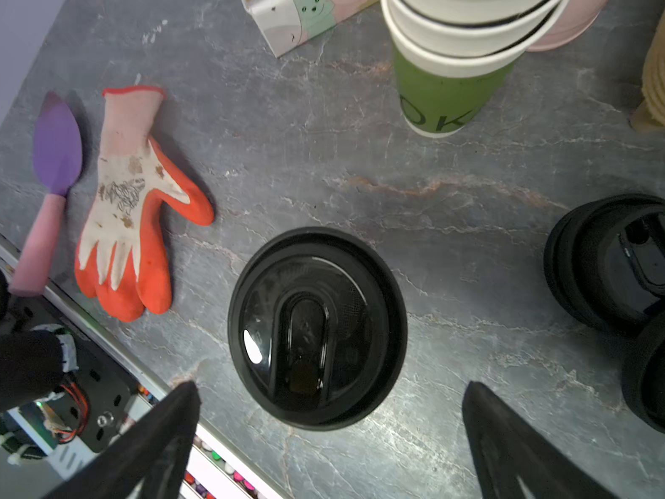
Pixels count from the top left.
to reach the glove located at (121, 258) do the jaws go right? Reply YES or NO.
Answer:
NO
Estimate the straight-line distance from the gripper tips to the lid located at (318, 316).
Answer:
Roughly 3.3 centimetres
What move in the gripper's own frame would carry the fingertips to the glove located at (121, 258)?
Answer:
Left by 20.0 centimetres, down by 5.0 centimetres, forward by 17.1 centimetres
